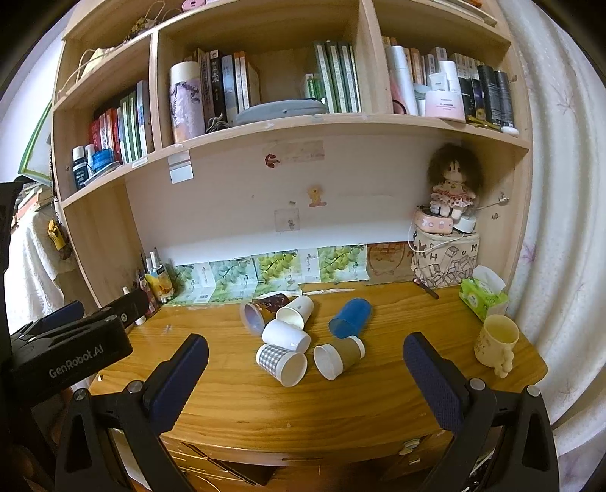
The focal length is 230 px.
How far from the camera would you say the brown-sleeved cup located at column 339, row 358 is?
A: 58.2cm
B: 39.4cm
B
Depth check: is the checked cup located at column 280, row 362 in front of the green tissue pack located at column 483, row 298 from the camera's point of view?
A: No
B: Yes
B
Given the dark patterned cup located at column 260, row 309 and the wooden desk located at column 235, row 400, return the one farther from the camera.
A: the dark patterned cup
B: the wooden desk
A
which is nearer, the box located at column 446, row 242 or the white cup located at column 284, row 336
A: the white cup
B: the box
A
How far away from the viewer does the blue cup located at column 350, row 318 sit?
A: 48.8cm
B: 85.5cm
A
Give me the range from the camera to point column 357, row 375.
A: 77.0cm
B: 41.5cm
B
